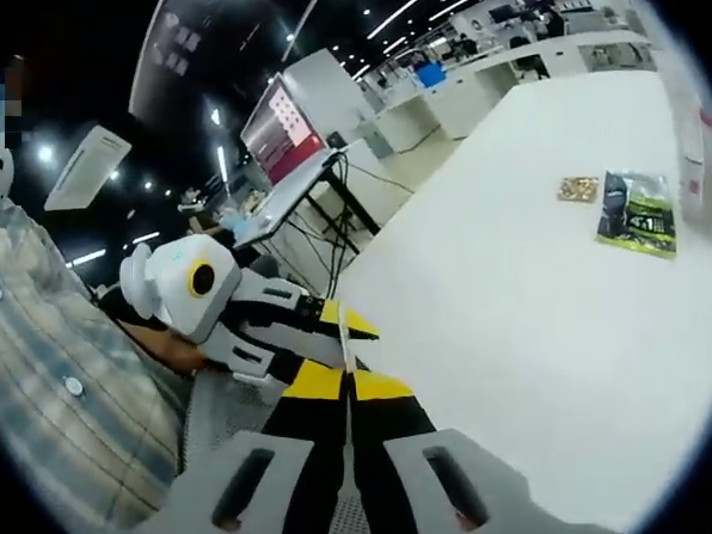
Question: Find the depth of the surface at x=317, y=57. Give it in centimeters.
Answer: Roughly 359.0 cm.

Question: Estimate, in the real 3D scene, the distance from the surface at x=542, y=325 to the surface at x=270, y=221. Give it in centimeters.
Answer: Straight line: 48.3 cm.

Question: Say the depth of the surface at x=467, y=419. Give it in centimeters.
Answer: 17.9 cm or so.

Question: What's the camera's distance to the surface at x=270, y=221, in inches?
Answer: Approximately 19.1 in.

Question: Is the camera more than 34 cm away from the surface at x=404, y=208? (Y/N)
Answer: Y

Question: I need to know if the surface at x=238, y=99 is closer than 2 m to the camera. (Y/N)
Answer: N

